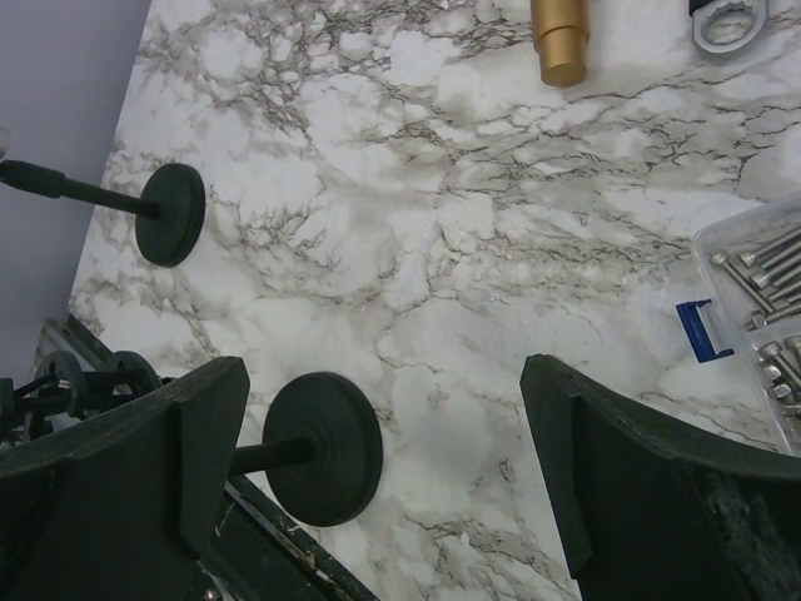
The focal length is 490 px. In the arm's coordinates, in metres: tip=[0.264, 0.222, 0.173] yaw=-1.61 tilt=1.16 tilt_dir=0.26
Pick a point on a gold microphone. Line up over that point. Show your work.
Gold microphone: at (560, 21)
Going straight down, the gripper lands at: (553, 379)
Error right in the image: about 0.030 m
Error up in the image: about 0.192 m
Image right, in the arm's axes = (cos(yaw), sin(yaw)) = (cos(-1.61), sin(-1.61)) = (-0.039, -0.999)
Image up, in the arm's axes = (-sin(yaw), cos(yaw)) = (0.999, -0.039)
Move = error right * image right + error up * image up = 0.030 * (-0.039, -0.999) + 0.192 * (0.999, -0.039) = (0.191, -0.037) m
New position = tip + move = (0.264, 0.222) + (0.191, -0.037) = (0.455, 0.185) m
Distance to move = sqrt(0.191^2 + (-0.037)^2) = 0.195 m
Lined up already (within 0.02 m)? 0.195 >= 0.02, so no
